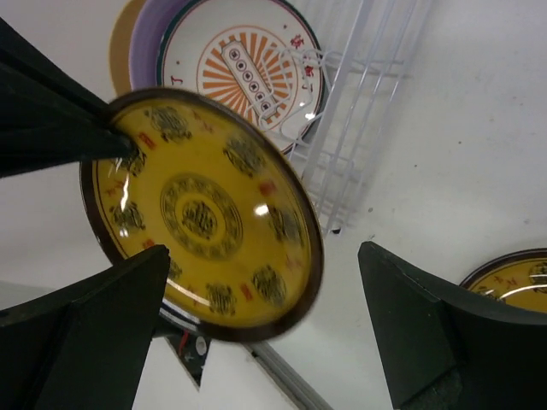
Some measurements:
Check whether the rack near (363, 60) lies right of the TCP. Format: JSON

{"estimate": true}

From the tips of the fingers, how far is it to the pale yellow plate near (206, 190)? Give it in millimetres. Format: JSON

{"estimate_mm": 56}

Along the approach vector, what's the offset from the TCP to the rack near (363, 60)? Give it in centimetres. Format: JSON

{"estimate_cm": 27.0}

